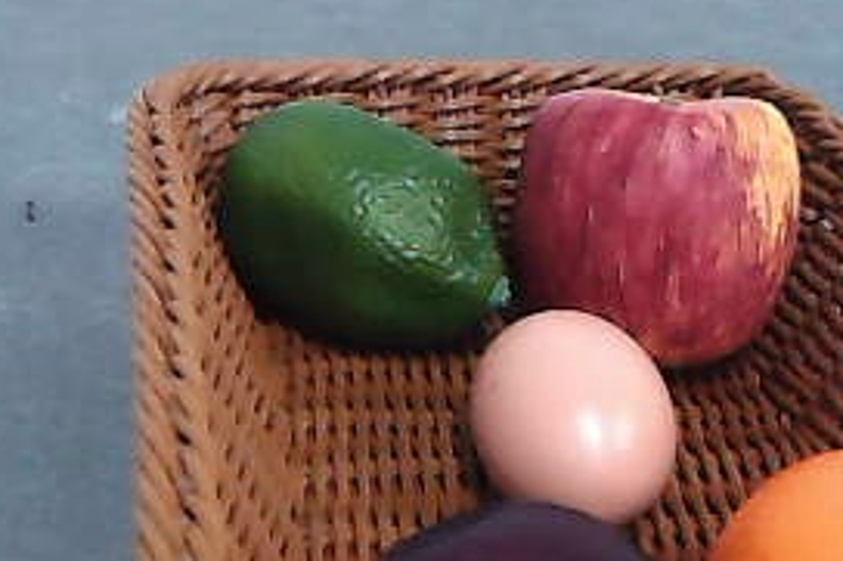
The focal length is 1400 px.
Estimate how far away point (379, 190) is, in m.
0.350
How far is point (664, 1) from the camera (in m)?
0.686
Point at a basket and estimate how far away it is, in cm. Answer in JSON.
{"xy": [292, 454], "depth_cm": 33.3}
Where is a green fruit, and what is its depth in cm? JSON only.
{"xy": [354, 221], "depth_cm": 34.8}
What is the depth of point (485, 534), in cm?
21.9
